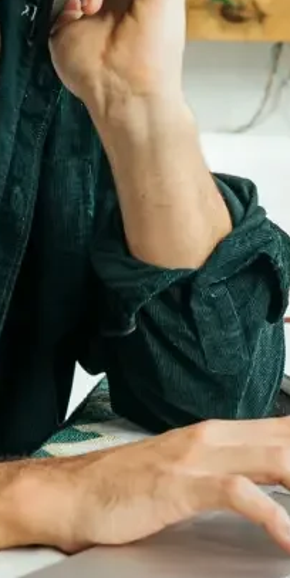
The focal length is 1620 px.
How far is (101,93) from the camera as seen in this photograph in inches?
53.7

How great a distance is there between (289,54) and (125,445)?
6.73 feet

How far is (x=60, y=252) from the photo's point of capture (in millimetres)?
1406

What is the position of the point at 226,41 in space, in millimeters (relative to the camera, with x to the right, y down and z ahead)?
(148, -446, 2898)

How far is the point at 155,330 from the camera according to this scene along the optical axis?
1.30m

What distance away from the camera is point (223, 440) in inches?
36.1

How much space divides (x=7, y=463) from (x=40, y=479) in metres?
0.04

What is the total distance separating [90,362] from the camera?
1.40m

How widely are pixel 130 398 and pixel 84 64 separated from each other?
0.98 feet

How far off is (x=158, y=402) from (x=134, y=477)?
34 centimetres

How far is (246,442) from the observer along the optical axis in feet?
2.99

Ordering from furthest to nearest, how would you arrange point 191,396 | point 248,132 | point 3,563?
point 248,132 → point 191,396 → point 3,563

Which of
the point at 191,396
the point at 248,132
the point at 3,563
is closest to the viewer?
the point at 3,563

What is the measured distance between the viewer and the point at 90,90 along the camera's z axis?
1368 mm

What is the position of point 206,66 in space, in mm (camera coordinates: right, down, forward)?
(113, -407, 2932)

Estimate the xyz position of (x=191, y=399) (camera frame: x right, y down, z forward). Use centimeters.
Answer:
(4, 9, 127)

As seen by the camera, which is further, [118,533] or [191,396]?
[191,396]

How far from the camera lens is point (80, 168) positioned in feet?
4.74

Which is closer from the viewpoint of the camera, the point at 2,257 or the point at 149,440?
the point at 149,440

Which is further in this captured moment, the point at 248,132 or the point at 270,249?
the point at 248,132

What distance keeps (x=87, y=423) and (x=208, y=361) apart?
0.12 meters

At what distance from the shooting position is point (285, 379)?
4.32 ft

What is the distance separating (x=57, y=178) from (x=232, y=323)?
23 centimetres
